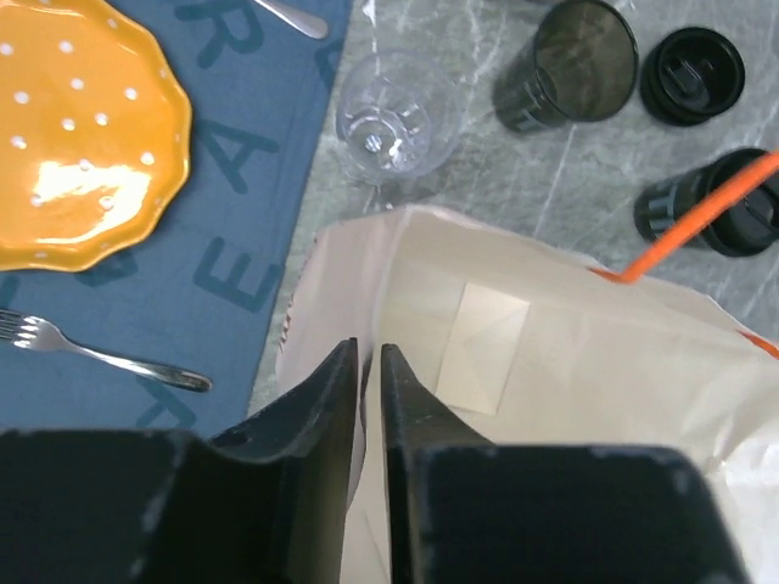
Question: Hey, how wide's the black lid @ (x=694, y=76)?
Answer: 9.3 cm.

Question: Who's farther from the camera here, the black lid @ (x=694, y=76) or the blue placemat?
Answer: The black lid.

